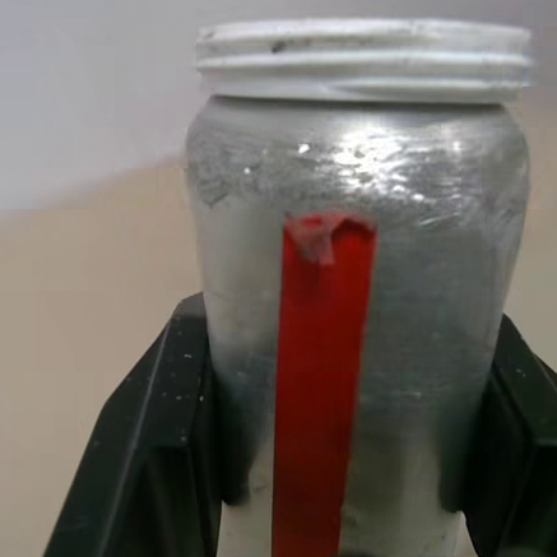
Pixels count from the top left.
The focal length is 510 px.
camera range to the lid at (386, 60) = 5.4cm
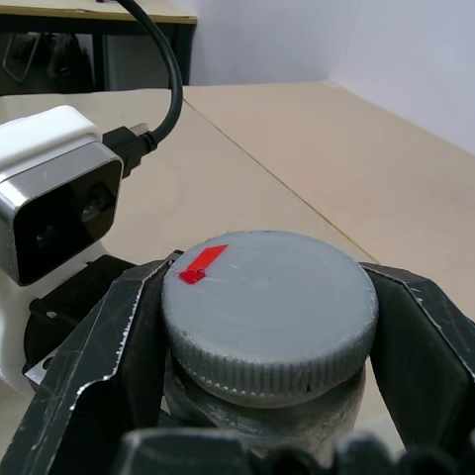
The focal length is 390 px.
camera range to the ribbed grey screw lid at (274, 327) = 7.6cm
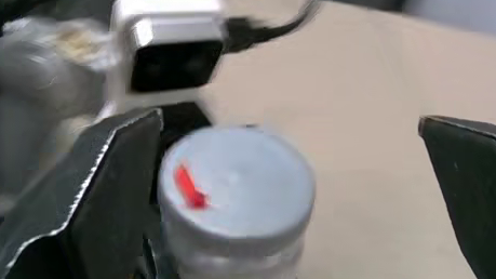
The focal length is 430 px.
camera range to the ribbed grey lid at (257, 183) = 13.0cm
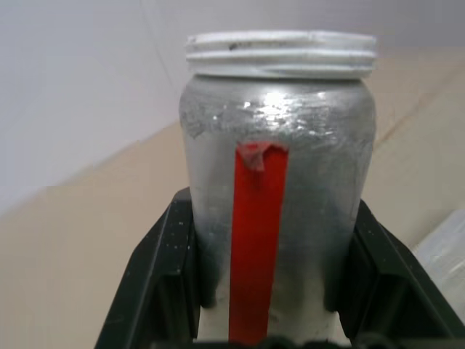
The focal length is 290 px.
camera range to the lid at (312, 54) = 5.4cm
